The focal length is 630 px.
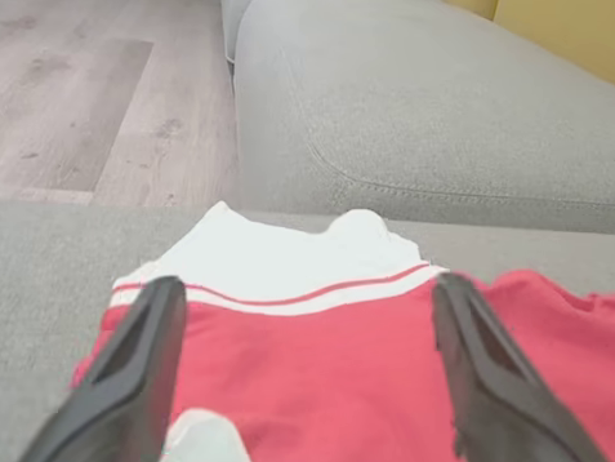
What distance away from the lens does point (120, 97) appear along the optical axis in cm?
167.3

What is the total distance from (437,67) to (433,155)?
263 millimetres

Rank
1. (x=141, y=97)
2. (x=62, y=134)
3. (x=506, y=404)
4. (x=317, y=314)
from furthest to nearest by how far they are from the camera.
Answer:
1. (x=141, y=97)
2. (x=62, y=134)
3. (x=317, y=314)
4. (x=506, y=404)

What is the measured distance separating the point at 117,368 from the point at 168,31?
253.1 centimetres

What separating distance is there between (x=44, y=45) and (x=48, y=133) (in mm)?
773

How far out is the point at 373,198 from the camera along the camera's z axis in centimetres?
55.3

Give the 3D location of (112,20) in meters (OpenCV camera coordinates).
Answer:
(-0.771, -0.837, 2.502)

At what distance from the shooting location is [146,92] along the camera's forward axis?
5.722 ft

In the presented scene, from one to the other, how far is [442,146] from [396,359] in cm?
39.5

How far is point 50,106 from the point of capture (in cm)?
154.9

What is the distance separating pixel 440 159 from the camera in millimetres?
584

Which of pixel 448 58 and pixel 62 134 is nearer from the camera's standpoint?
pixel 448 58

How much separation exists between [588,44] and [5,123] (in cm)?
123.2

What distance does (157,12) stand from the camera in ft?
8.90

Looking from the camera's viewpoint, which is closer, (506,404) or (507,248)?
(506,404)

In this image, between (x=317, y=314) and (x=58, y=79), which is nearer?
(x=317, y=314)

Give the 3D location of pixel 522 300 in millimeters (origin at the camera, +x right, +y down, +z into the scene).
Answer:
(94, 30, 276)

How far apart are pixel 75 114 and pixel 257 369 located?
1.44 m

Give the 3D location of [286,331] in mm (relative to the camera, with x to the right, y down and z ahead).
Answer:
(-8, 40, 252)

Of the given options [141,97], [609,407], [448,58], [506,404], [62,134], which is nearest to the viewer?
[506,404]

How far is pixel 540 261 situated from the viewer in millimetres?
365

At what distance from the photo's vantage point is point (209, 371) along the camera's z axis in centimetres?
22.6

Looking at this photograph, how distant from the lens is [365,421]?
206 millimetres
